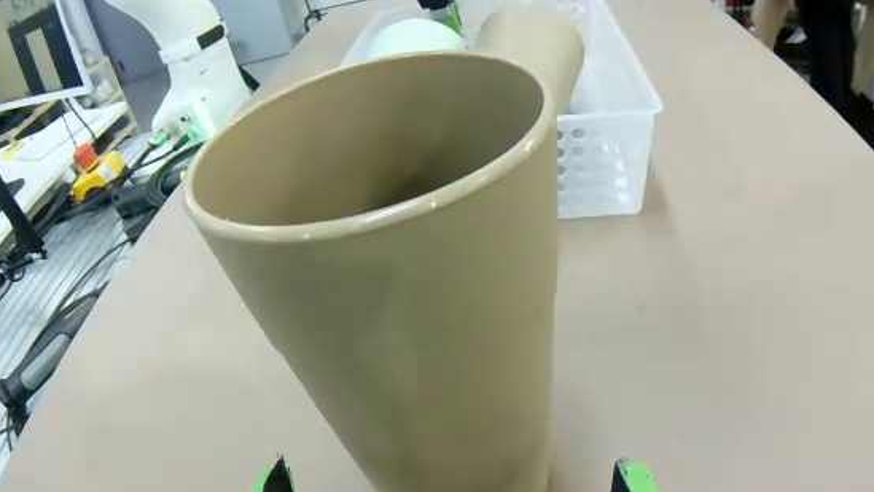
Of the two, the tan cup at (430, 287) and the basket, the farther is the basket.
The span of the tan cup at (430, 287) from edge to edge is 2.7 in.
